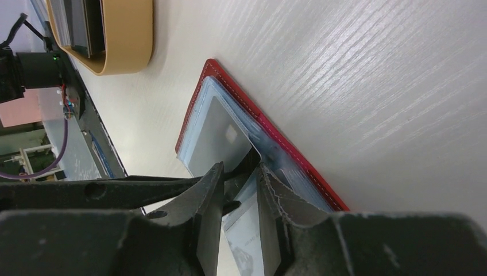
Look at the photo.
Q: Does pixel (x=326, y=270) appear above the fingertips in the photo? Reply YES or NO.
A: NO
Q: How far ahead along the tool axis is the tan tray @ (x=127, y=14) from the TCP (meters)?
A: ~0.117 m
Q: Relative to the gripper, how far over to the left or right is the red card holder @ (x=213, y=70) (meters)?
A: left 0.018 m
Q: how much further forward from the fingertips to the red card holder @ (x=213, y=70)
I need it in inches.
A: ~2.4 in
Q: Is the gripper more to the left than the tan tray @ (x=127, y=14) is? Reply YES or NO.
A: NO
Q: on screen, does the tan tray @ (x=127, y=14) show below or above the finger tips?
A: above
